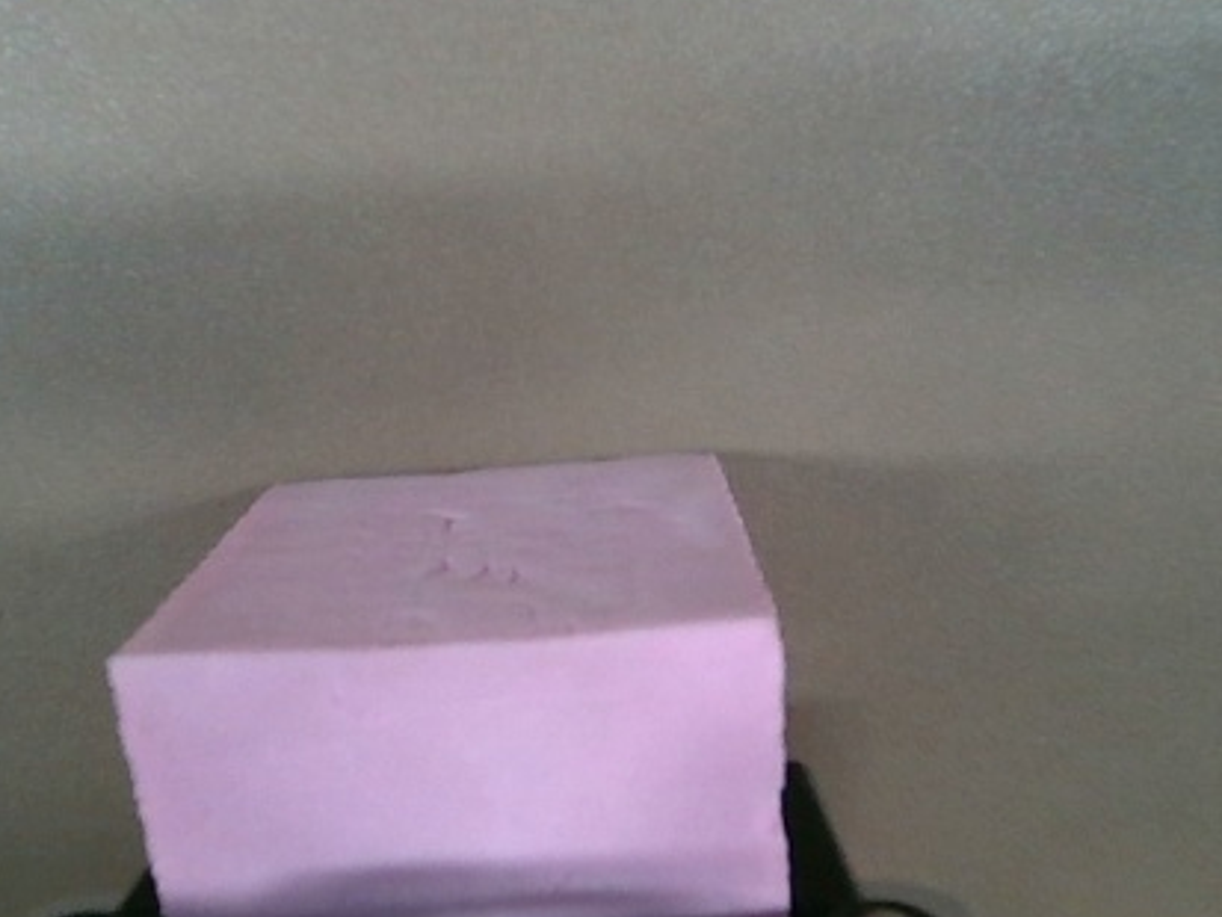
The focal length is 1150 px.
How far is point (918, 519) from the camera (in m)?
0.16
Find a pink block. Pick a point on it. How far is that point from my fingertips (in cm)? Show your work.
Where the fingertips would meet: pixel (515, 803), depth ≈ 16.4 cm
Pink block: pixel (454, 743), depth ≈ 10.8 cm
Forward = object depth - fingertip depth = 10.8 - 16.4 = -5.6 cm
Right of the fingertips ≈ -0.2 cm
Down from the fingertips ≈ -2.6 cm
Distance = sqrt(forward^2 + right^2 + down^2) = sqrt((-5.6)^2 + (-0.2)^2 + (-2.6)^2) = 6.2 cm
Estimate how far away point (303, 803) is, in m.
0.11
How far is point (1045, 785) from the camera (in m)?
0.17
